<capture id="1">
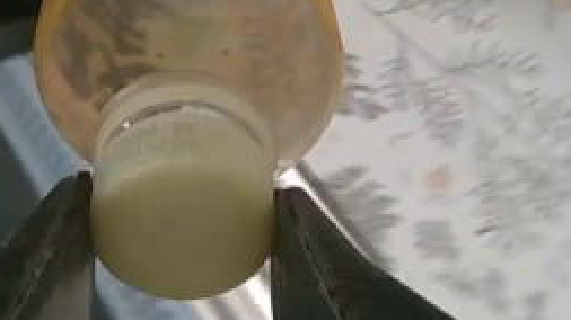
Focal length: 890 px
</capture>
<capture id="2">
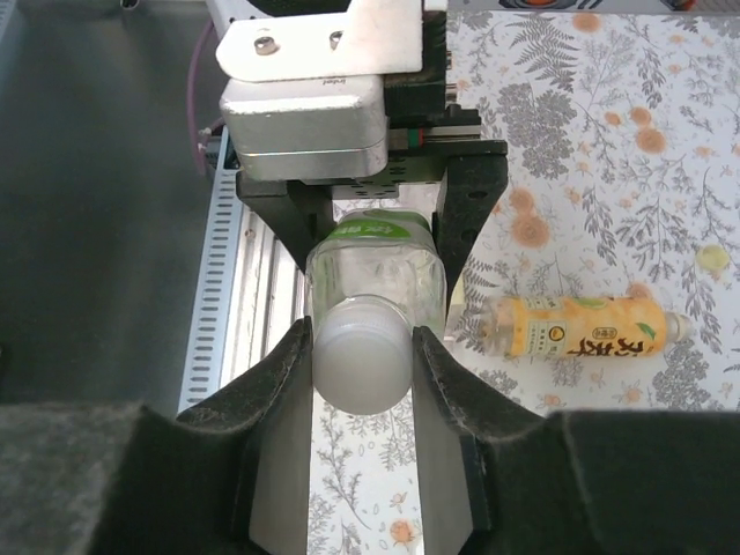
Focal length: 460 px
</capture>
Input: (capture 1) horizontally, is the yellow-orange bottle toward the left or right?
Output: left
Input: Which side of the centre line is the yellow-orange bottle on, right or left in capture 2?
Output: right
